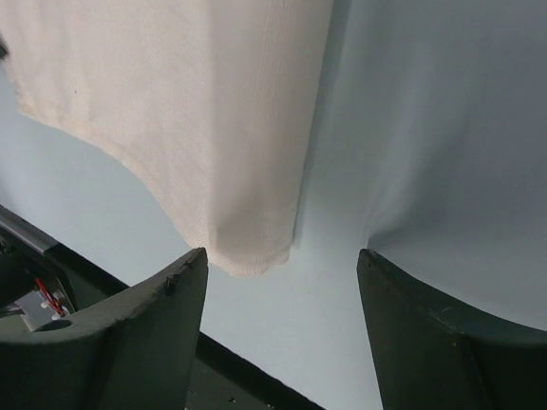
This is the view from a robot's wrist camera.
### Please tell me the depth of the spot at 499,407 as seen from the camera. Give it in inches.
about 2.2 inches

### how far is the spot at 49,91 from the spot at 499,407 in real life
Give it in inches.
about 11.3 inches

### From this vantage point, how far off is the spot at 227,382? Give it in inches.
about 12.0 inches

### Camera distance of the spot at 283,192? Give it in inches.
about 6.1 inches

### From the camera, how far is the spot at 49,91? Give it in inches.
about 9.8 inches

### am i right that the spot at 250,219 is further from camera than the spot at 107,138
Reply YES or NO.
NO

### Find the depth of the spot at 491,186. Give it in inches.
about 4.1 inches

